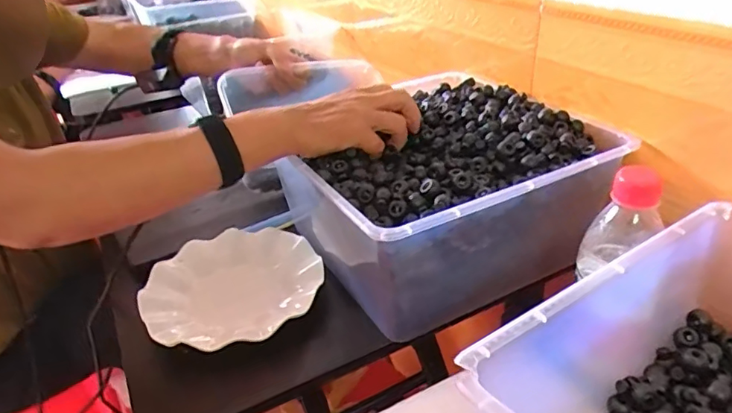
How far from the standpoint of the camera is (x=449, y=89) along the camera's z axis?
683 mm

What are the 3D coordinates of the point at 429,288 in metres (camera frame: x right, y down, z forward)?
(0.058, 0.075, 0.482)

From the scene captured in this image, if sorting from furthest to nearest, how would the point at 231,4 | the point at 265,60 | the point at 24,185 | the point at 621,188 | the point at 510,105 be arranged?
the point at 231,4 → the point at 265,60 → the point at 510,105 → the point at 24,185 → the point at 621,188

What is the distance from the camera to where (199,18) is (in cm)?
111.7

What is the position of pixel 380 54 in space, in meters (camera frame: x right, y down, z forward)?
(0.028, -0.301, 1.046)

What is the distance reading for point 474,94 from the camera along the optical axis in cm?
62.6

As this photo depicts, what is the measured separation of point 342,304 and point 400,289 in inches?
4.53

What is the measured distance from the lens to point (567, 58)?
55.1 centimetres

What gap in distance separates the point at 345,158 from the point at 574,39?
0.259 meters

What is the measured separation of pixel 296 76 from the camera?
72.8 cm

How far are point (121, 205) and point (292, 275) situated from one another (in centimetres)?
18.9

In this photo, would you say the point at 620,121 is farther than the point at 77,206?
Yes

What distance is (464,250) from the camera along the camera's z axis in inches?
18.26

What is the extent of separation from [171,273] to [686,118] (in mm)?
536

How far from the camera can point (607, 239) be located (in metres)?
0.406

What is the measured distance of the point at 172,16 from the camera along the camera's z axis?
108.3 centimetres

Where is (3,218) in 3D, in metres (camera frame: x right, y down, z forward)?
(-0.300, 0.010, 0.434)

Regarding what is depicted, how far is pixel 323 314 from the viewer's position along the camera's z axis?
1.718 ft

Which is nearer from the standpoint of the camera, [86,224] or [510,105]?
[86,224]

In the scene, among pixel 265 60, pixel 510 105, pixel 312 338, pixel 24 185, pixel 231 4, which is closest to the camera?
pixel 24 185

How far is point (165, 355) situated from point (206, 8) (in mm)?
882

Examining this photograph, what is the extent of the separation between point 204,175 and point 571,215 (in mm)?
346
